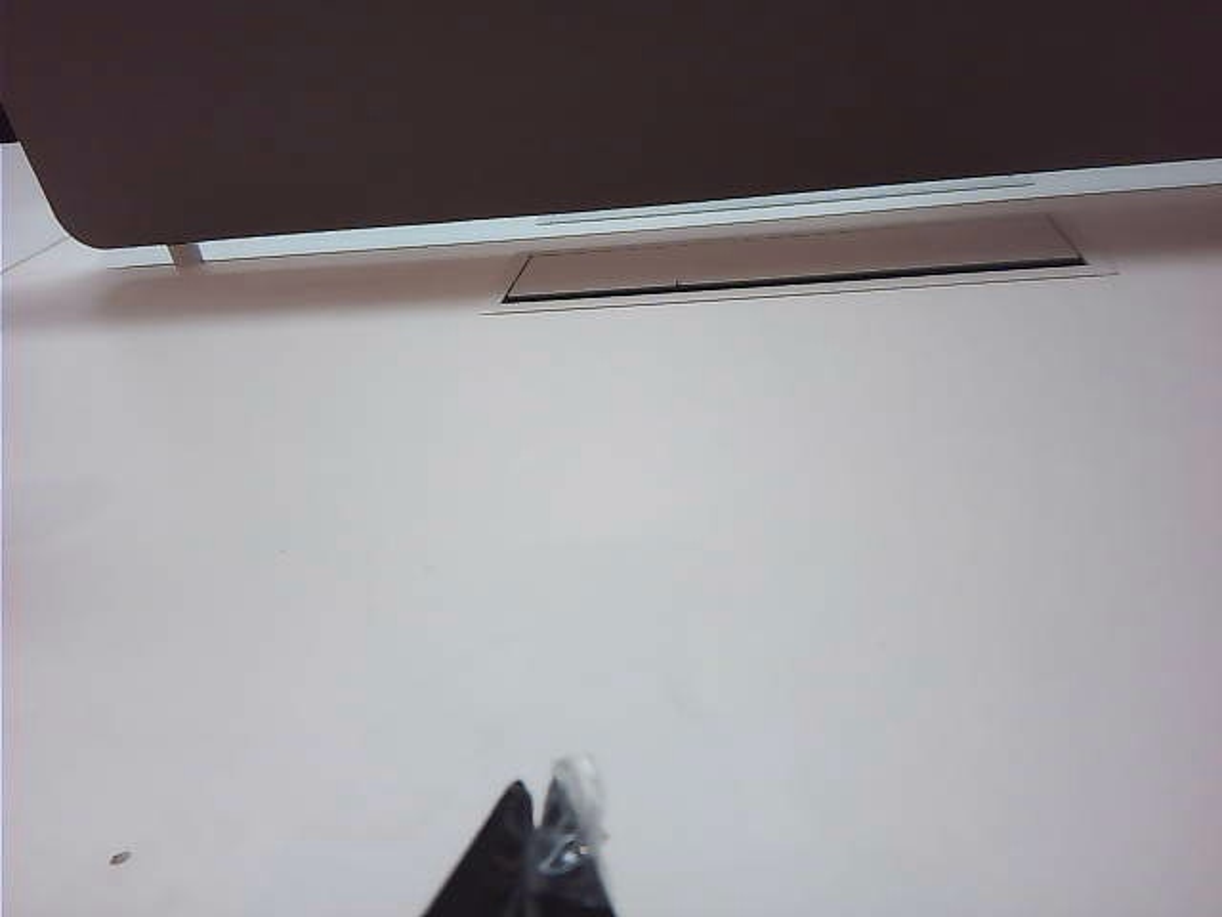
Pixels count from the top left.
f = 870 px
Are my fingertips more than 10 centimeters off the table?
Yep

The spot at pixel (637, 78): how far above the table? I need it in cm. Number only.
11.2

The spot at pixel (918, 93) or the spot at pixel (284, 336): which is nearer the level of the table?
spot at pixel (284, 336)

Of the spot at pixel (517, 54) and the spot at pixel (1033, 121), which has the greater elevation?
spot at pixel (517, 54)

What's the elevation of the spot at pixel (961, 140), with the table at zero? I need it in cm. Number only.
4.9

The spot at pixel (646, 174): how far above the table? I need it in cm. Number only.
4.6

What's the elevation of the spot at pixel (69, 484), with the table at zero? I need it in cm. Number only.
0.0

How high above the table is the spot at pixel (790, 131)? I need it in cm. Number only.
6.7

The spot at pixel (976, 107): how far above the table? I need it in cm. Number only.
7.1

